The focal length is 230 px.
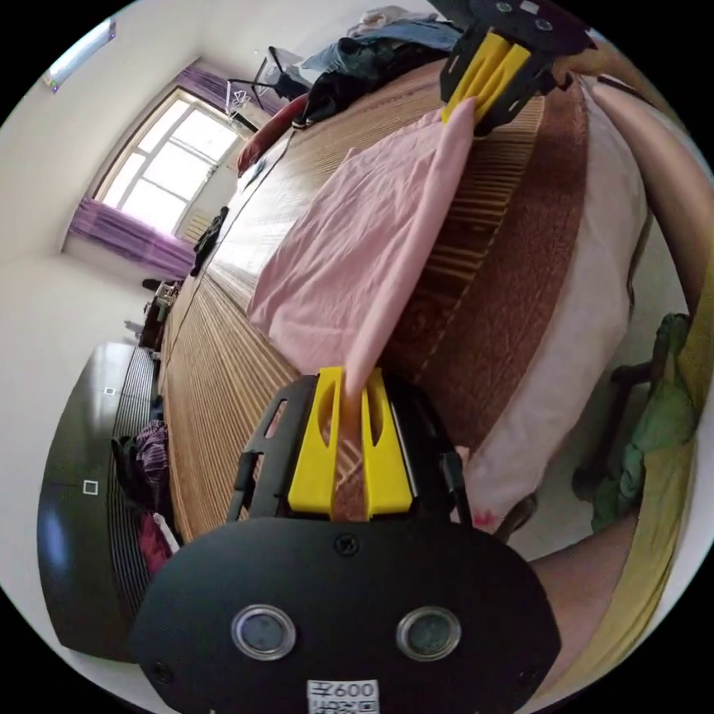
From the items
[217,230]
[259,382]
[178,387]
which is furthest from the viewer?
[217,230]

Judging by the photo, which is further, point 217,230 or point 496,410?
point 217,230

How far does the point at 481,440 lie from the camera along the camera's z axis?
174 mm

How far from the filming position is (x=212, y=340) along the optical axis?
64.7cm

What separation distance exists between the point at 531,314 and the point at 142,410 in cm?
213.1

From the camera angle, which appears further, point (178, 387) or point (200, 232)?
point (200, 232)

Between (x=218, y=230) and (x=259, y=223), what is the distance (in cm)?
92.9

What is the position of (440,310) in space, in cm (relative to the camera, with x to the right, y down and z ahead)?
(7.9, -4.5, 21.4)

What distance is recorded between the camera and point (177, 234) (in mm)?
3425

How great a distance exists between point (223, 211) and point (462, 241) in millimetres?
2006

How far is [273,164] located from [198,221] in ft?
13.156

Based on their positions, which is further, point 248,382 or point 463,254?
point 248,382

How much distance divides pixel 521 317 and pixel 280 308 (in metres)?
0.332

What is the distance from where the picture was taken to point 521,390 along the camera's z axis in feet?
0.550

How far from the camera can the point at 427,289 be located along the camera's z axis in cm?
22.5

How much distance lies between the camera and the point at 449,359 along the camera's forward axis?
20.0cm

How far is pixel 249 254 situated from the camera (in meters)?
0.667

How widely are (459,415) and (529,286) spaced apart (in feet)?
0.434

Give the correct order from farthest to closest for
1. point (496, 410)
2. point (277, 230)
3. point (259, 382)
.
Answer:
point (277, 230), point (259, 382), point (496, 410)

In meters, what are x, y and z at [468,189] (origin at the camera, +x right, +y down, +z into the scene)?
(0.136, -0.202, 0.224)

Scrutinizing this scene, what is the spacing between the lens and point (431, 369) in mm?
206

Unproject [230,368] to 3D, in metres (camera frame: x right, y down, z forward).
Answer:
(-0.296, 0.025, 0.497)

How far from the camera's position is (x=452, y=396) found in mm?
192
